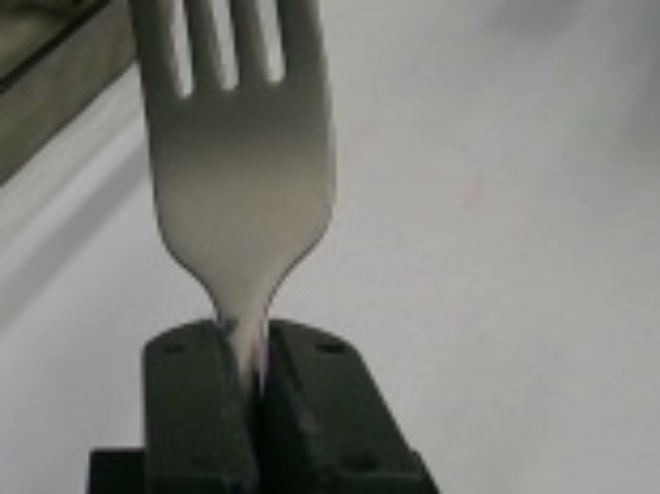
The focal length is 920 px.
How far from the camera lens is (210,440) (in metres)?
0.08

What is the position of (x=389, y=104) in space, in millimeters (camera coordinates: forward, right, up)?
(294, 17, 43)

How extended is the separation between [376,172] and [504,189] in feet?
0.12

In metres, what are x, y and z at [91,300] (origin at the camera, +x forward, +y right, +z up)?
(0.224, -0.059, -0.013)

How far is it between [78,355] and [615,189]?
6.29 inches

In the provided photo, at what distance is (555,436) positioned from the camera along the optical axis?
21.9 centimetres

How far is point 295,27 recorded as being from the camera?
0.12 m

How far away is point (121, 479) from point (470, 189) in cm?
19.9

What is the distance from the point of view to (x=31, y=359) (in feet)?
0.69

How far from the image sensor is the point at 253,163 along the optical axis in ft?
0.36

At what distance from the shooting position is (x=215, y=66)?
0.378 feet

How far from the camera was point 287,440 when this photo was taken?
0.09m

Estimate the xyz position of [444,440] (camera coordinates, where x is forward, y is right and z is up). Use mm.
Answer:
(214, 25, -44)

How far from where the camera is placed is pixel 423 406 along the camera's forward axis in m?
0.22

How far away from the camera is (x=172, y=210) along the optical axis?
0.342 ft

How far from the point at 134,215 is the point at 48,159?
0.108 feet

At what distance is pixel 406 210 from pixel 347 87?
2.14 inches

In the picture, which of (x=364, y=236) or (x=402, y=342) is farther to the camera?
(x=364, y=236)
